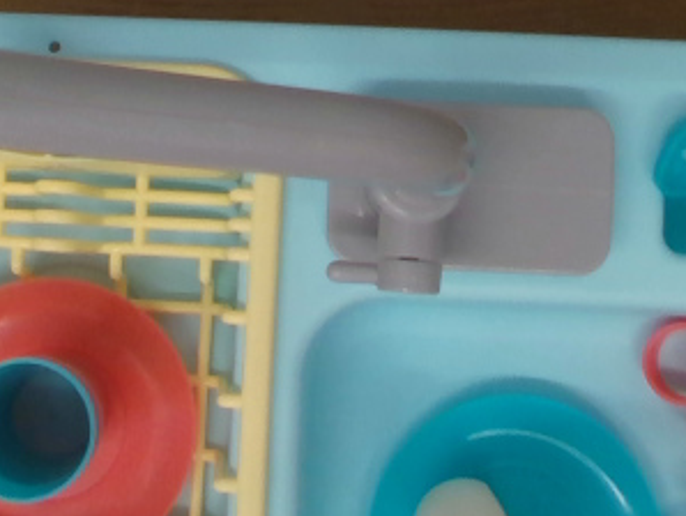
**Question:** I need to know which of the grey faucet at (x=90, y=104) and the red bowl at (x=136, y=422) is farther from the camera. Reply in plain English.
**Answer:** Of the grey faucet at (x=90, y=104) and the red bowl at (x=136, y=422), the more remote from the camera is the red bowl.

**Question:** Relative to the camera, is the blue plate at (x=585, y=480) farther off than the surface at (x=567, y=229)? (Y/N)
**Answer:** Y

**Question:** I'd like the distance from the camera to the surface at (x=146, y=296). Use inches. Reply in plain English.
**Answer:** Relative to the camera, the surface at (x=146, y=296) sits at a depth of 19.1 inches.

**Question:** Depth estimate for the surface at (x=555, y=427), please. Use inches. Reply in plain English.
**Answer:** In this image, the depth of the surface at (x=555, y=427) is roughly 18.9 inches.

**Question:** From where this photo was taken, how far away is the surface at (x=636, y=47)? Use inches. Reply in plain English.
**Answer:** The surface at (x=636, y=47) is at a depth of 17.0 inches.

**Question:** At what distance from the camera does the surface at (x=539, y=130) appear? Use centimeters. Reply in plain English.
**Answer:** From the viewpoint of this photo, the surface at (x=539, y=130) is 41.1 centimeters away.

